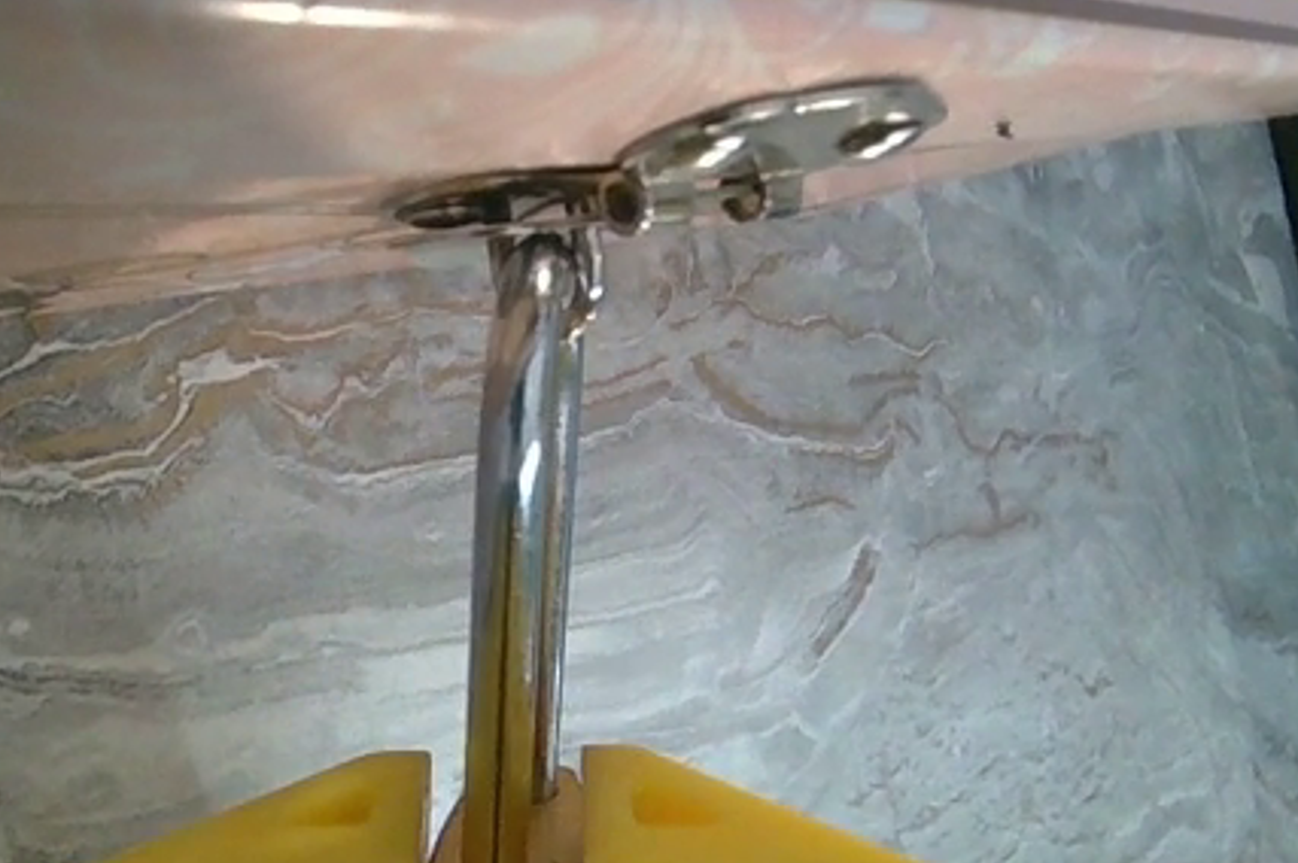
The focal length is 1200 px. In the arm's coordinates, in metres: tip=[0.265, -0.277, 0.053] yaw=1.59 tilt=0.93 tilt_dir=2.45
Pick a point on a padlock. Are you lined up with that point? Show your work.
Padlock: at (524, 490)
Where the gripper would land, going straight down: (248, 771)
Error right in the image ≈ -0.016 m (measured in the arm's xy plane; from this camera angle, the point appears right of the landing spot)
Error up in the image ≈ 0.022 m
Image right, in the arm's axes = (cos(yaw), sin(yaw)) = (cos(1.59), sin(1.59)) = (-0.019, 1.000)
Image up, in the arm's axes = (-sin(yaw), cos(yaw)) = (-1.000, -0.019)
Move = error right × image right + error up × image up = -0.016 × (-0.019, 1.000) + 0.022 × (-1.000, -0.019) = (-0.022, -0.016) m
New position = tip + move = (0.265, -0.277) + (-0.022, -0.016) = (0.243, -0.293) m
Length of the move = √((-0.022)² + (-0.016)²) = 0.027 m
Lined up (within 0.02 m)? 0.027 ≥ 0.02, so no
